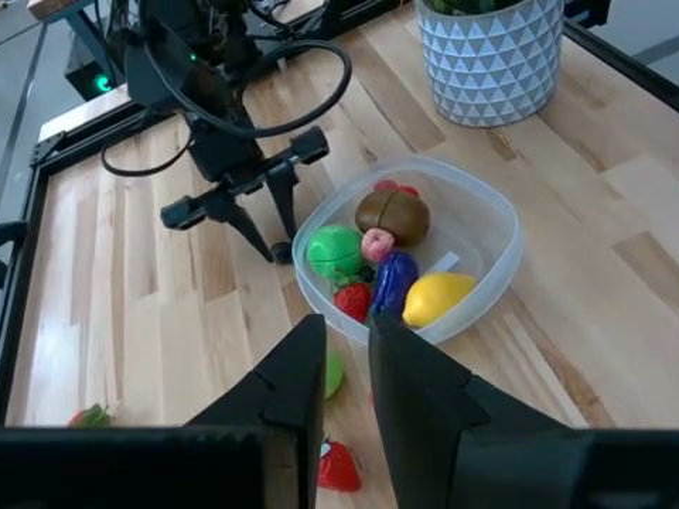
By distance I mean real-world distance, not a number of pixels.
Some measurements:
Question: Can you measure point (47, 355) to point (275, 395)?
Answer: 51.9 centimeters

Question: Find which of point (275, 395) and point (562, 420) lies farther from the camera.
Answer: Point (562, 420)

Question: How far does the camera sit from point (290, 86)?
Answer: 64.1 centimeters

Question: Where along the depth axis is point (676, 235), counting from the camera?
Answer: 36.3 centimeters

Question: Quick one: depth of point (251, 147)?
Answer: 42.7 centimeters

Question: Please tell me whether point (420, 403) or point (47, 355) is farther from the camera.
Answer: Point (47, 355)

